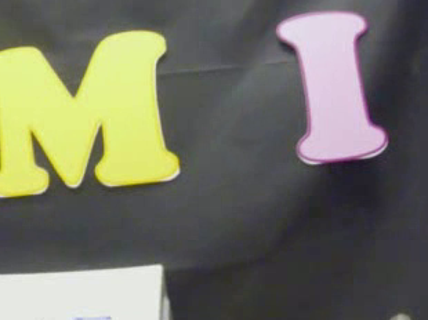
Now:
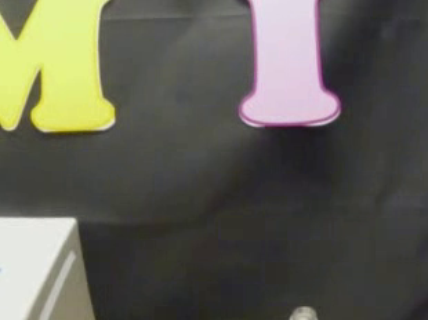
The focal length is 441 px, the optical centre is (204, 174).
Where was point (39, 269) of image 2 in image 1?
[151, 314]
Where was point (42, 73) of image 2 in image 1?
[103, 129]
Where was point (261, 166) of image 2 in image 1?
[320, 200]
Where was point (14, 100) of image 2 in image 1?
[76, 156]
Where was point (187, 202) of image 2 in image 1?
[255, 240]
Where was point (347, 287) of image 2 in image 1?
[406, 305]
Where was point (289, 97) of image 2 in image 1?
[341, 134]
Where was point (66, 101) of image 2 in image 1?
[130, 155]
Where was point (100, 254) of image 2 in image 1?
[180, 298]
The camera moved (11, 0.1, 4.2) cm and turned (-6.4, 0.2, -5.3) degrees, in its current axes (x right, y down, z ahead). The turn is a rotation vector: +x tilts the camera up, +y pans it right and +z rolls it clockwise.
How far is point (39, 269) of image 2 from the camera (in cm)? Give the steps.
Match in image 1: (151, 314)
Lens distortion: too large to triangulate
Depth ≈ 47.7 cm
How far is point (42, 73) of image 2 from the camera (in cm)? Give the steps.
Match in image 1: (103, 129)
Lens distortion: too large to triangulate
Depth ≈ 70.9 cm
